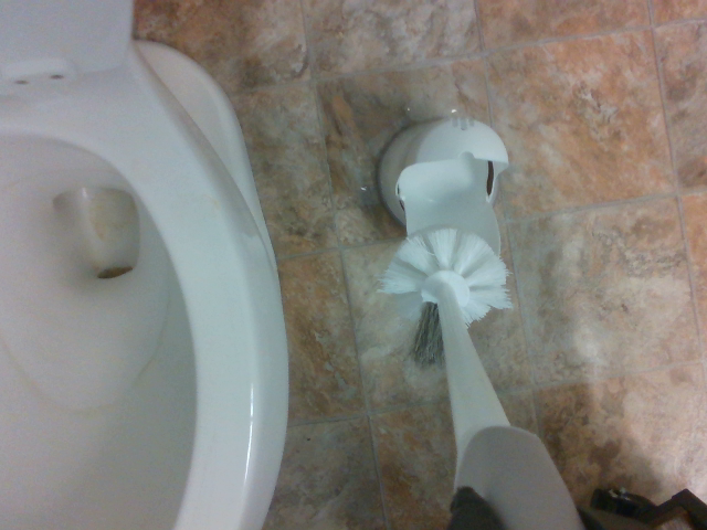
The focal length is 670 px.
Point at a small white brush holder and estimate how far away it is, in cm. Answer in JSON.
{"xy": [440, 168], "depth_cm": 64.8}
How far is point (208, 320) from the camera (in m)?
0.405
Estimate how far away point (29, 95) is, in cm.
41.4
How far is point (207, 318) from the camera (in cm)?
40.5
